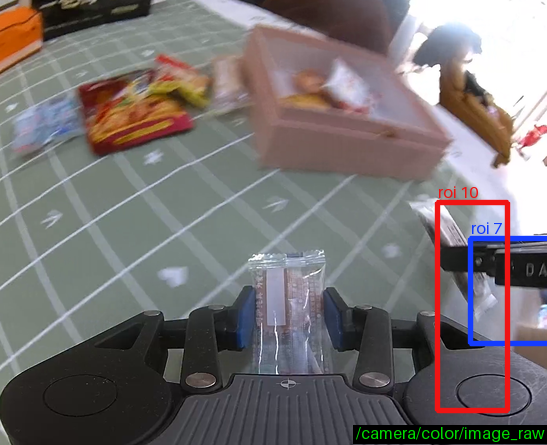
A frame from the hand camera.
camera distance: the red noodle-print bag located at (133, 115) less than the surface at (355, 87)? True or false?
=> true
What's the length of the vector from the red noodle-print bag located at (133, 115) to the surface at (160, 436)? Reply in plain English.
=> About 257 millimeters, straight-line.
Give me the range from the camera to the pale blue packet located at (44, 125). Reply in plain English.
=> About 196 millimeters from the camera.
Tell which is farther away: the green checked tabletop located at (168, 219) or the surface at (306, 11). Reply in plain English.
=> I'd go with the surface at (306, 11).
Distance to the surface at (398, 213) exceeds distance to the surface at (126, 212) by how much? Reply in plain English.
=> It's 75 millimeters farther away.
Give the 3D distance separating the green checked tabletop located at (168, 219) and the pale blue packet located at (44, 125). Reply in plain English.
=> It's about 160 millimeters.
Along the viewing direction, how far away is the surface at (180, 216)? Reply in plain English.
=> It's 202 millimeters away.
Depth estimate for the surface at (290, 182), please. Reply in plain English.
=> Its depth is about 250 millimeters.
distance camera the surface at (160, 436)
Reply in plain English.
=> The depth is 42 millimeters.
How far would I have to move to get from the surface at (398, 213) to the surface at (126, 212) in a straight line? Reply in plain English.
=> ~238 millimeters
